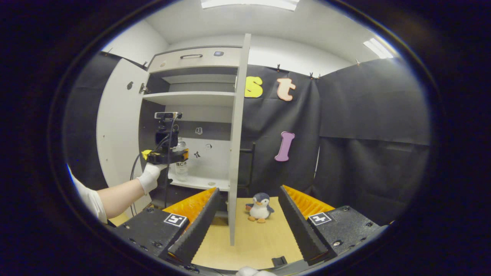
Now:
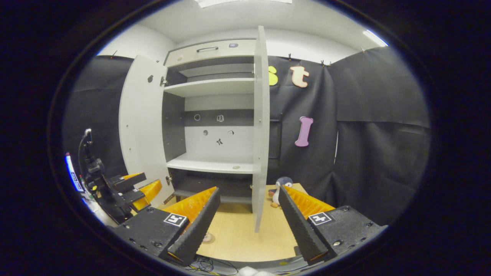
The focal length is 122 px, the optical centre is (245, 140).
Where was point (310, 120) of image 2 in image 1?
[292, 135]
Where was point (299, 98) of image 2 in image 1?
[283, 112]
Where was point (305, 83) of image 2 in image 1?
[290, 97]
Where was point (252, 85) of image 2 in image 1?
[232, 98]
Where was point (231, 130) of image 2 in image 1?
[209, 143]
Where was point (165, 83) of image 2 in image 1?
[144, 90]
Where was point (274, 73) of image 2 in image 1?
[260, 85]
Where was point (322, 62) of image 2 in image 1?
[311, 74]
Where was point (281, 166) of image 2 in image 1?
[258, 181]
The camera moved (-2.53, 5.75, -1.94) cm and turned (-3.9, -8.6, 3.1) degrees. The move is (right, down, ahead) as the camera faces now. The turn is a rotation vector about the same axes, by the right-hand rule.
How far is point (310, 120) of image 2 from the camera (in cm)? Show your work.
Same point in image 1: (292, 135)
Lens distortion: too large to triangulate
Depth ≈ 94.8 cm
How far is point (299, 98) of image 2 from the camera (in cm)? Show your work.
Same point in image 1: (283, 112)
Lens distortion: too large to triangulate
Depth ≈ 94.1 cm
